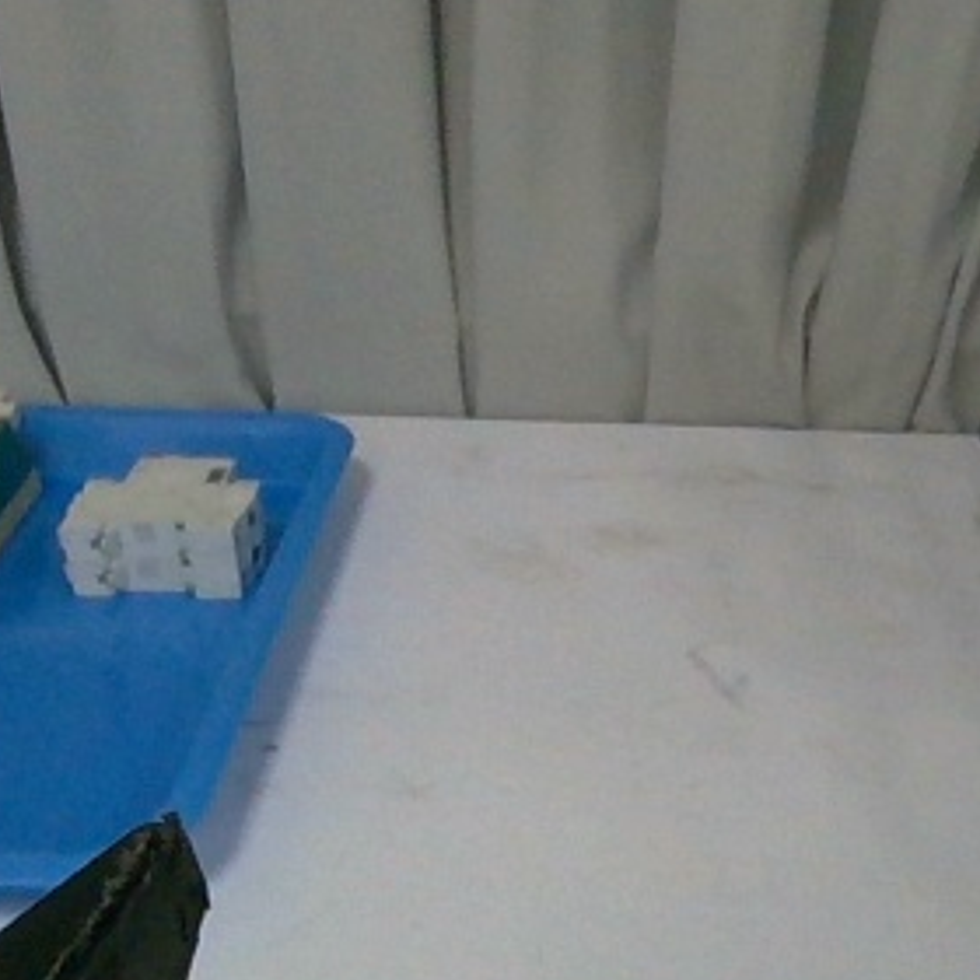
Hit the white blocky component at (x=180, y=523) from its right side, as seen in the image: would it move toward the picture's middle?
no
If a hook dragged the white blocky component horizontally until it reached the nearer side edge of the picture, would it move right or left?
left
